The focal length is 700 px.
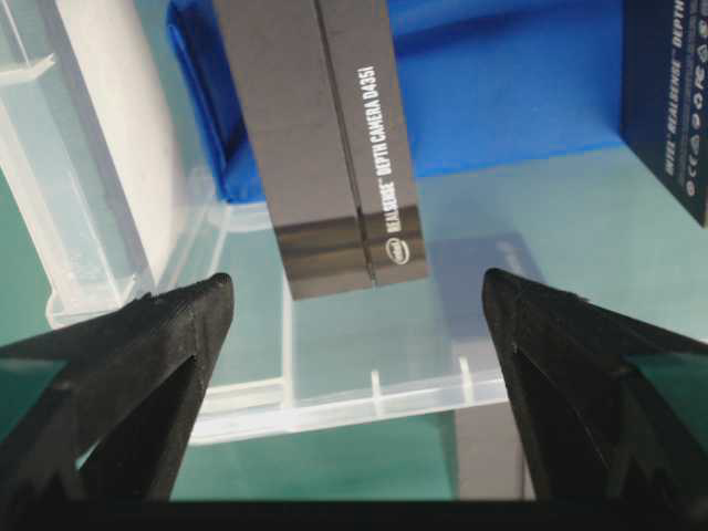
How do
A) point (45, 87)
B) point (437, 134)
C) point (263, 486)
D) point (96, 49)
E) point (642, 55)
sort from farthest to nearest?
point (263, 486) → point (437, 134) → point (642, 55) → point (96, 49) → point (45, 87)

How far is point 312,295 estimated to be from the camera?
0.273 m

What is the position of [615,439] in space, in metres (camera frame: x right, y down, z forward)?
(0.038, 0.025, 0.101)

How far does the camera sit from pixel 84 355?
4.48 inches

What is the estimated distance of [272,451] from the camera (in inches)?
18.77

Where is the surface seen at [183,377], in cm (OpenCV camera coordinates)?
(-3.5, 2.5, 15.1)

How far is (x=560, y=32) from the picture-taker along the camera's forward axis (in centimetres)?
31.7

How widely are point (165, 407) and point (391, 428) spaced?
0.342 m

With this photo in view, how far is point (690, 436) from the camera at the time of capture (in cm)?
8.7

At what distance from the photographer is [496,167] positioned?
357 millimetres

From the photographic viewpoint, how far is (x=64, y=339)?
0.122 metres

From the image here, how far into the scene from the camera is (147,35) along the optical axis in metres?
0.268

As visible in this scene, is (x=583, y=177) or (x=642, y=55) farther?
(x=583, y=177)

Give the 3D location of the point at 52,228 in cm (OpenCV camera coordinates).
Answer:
(-8.3, -0.9, 20.2)

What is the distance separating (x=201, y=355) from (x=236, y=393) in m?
0.095

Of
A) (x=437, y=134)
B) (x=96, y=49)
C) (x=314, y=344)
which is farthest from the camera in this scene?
(x=437, y=134)

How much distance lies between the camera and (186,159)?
0.297 m

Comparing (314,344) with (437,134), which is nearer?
(314,344)

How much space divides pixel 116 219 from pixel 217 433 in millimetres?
78

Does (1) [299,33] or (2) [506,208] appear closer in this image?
(1) [299,33]

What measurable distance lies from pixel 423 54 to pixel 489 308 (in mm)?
181

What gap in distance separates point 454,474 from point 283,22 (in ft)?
0.820

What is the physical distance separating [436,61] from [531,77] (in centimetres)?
4.4
